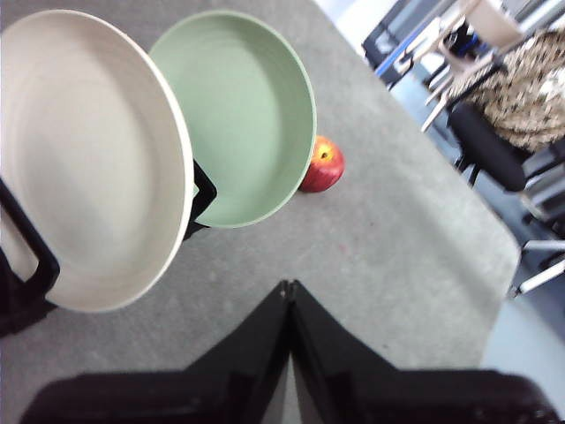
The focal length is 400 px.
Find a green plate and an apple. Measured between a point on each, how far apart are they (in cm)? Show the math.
Green plate: pixel (238, 79), depth ~ 38.3 cm
Apple: pixel (327, 167), depth ~ 52.4 cm
Difference in the image plane ~ 11.9 cm
Depth difference = 52.4 - 38.3 = 14.1 cm
Distance = sqrt(difference in the image plane**2 + depth difference**2) = sqrt(11.9**2 + 14.1**2) = 18.5 cm
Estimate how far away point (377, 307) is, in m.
0.525
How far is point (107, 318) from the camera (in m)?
0.347
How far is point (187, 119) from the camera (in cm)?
40.8
